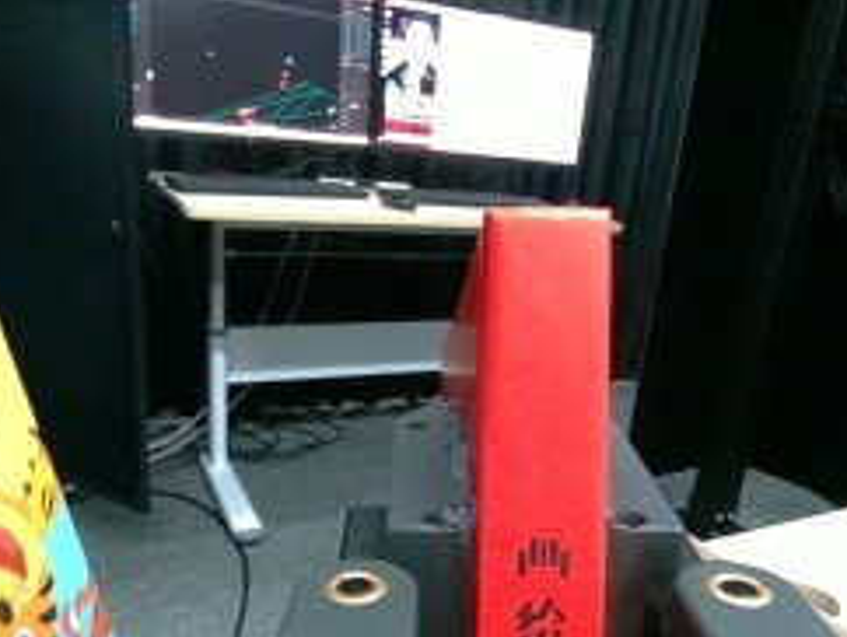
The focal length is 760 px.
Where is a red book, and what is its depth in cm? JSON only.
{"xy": [544, 505], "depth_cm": 7.1}
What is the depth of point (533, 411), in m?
0.071
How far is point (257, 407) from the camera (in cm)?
238.6
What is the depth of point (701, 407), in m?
1.787
